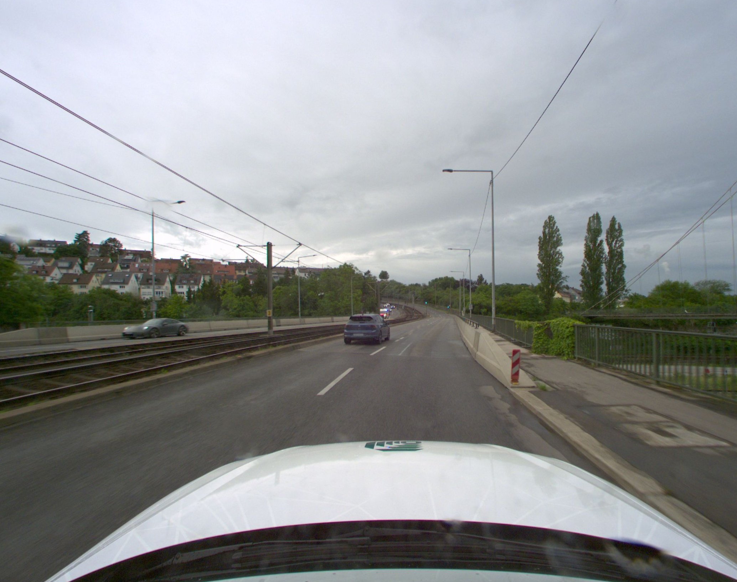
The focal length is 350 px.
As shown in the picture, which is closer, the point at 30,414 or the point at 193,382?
the point at 30,414

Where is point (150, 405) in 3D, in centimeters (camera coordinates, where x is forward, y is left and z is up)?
(570, 348, -182)

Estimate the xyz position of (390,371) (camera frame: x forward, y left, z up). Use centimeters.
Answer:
(874, -59, -203)

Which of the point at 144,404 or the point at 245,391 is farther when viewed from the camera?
the point at 245,391

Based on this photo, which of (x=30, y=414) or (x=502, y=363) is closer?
(x=30, y=414)

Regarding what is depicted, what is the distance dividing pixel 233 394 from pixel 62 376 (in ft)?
16.4

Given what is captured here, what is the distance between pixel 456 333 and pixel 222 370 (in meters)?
16.8

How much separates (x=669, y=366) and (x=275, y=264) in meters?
19.9

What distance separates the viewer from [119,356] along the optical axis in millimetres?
11911

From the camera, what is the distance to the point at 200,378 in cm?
782

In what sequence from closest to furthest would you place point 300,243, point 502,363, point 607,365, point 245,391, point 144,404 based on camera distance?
1. point 144,404
2. point 245,391
3. point 502,363
4. point 607,365
5. point 300,243

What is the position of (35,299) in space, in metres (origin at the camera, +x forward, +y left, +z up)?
(25.79, 23.26, -0.66)

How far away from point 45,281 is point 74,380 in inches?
1033

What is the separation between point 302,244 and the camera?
21.7 meters

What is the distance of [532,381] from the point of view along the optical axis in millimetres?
6507

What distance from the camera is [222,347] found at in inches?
583

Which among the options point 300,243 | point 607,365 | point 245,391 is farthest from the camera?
point 300,243

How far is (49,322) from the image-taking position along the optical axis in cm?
2322

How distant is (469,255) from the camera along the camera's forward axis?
5067cm

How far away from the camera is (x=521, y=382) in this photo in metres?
6.48

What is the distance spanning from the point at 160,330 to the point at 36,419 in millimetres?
21311

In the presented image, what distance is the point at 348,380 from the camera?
7.46 meters

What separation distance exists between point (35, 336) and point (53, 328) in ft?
3.42
